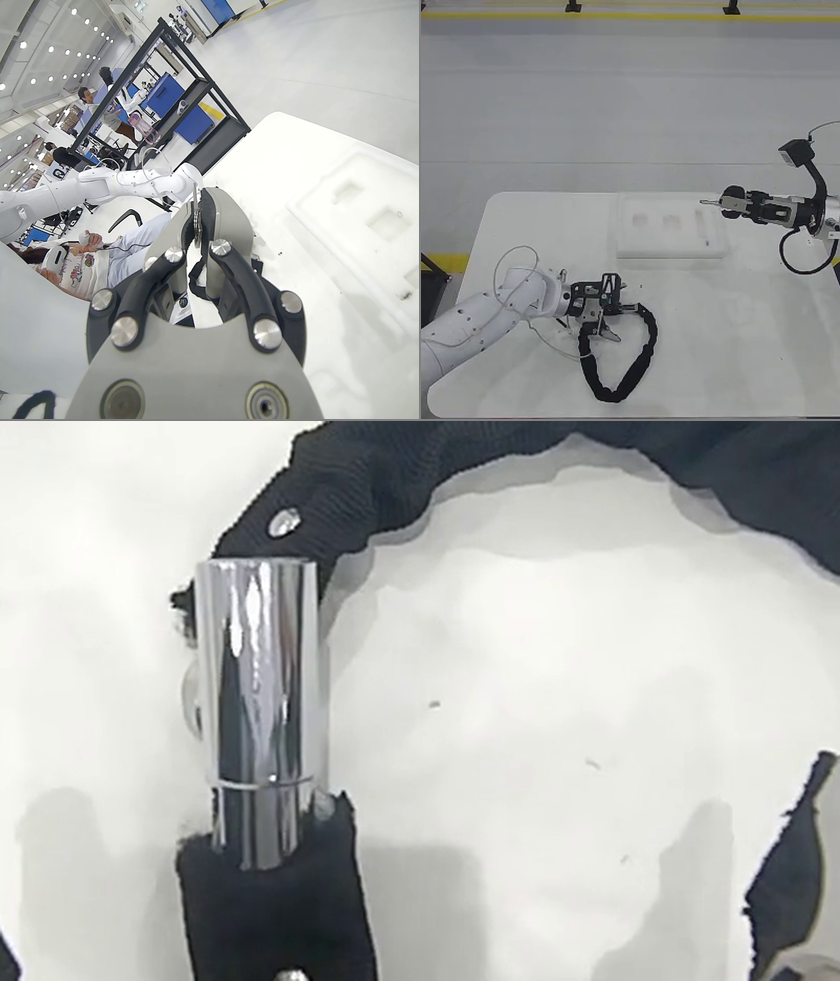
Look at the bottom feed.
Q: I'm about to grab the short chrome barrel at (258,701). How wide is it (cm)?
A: 2.0 centimetres.
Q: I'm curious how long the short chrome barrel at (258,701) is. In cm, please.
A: 4.7 centimetres.
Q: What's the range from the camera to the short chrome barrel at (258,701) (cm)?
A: 12.9 centimetres.
